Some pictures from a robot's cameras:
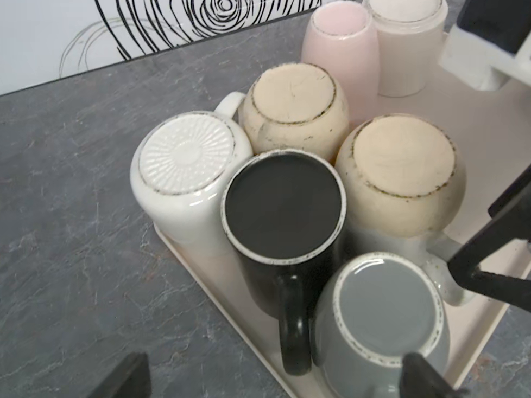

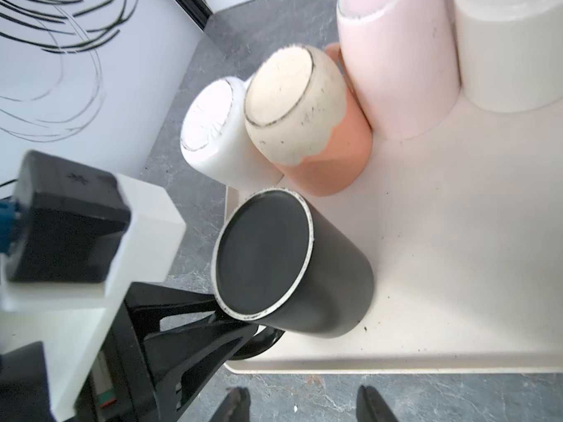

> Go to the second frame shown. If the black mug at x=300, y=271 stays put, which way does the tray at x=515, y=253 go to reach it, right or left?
left
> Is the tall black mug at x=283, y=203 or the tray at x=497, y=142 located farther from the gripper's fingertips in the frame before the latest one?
the tray
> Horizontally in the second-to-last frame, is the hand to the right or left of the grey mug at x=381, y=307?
left
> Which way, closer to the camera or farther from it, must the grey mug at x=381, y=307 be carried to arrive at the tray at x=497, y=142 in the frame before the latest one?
farther
